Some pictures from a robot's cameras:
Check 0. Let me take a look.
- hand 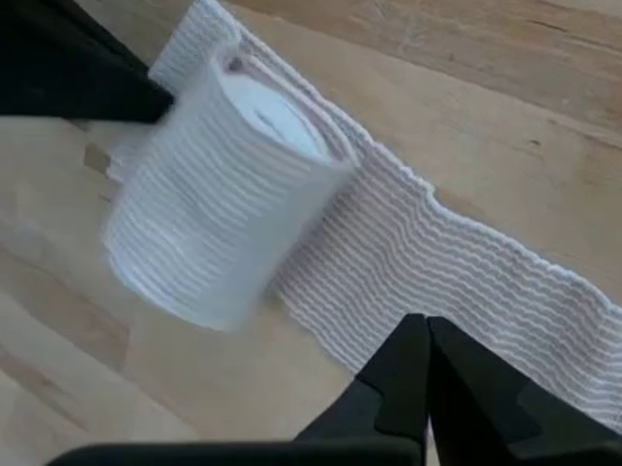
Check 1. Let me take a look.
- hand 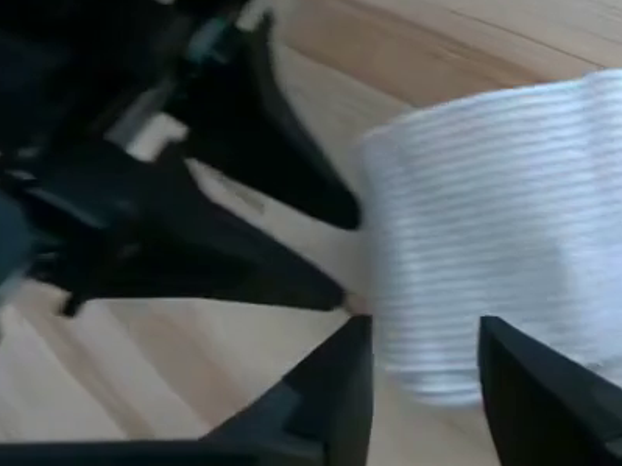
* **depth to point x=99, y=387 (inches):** 12
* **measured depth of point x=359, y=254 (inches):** 8
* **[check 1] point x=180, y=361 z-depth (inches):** 11
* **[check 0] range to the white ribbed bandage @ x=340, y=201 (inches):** 7
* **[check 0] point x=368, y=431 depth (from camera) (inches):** 2
